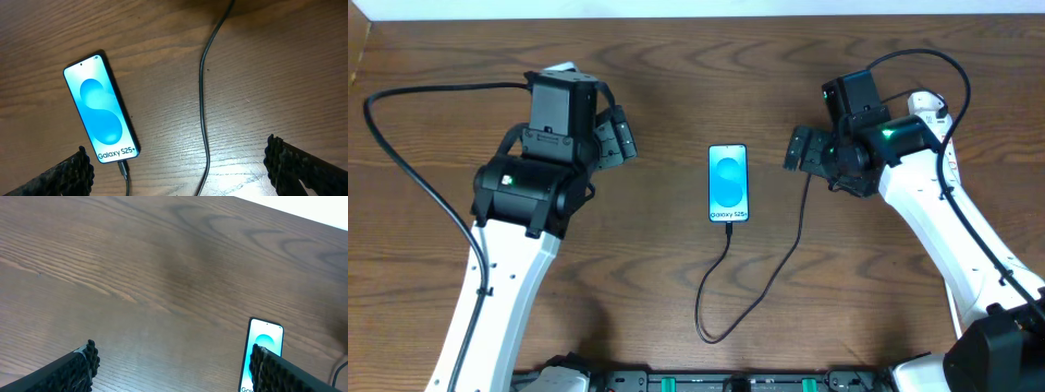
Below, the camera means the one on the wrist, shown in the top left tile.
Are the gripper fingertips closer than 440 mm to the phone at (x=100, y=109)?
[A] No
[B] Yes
B

